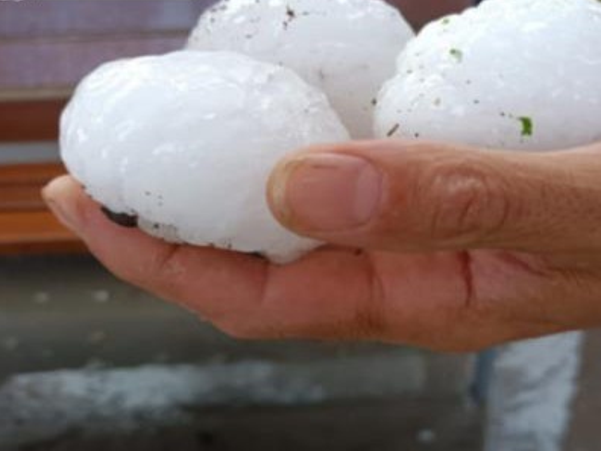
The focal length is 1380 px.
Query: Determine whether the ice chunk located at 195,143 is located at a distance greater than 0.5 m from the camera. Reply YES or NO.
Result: NO
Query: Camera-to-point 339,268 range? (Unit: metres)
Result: 0.255 m
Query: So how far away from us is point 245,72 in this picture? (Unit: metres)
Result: 0.268 m
